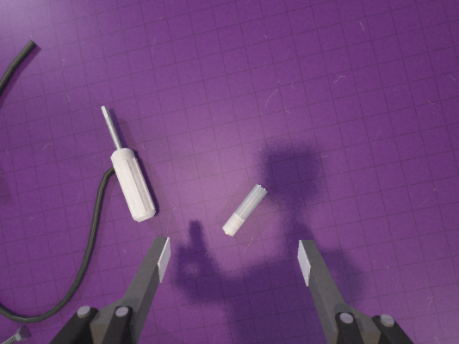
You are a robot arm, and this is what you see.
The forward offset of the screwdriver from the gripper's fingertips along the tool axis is 0.062 m.
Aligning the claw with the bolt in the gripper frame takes 0.181 m to the left and 0.112 m down.
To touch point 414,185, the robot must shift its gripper 0.135 m to the right, 0.012 m up and 0.067 m forward.
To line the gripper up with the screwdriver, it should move 0.079 m to the left and 0.019 m up.
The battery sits 0.056 m from the gripper's fingertips.
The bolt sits 0.239 m from the camera.
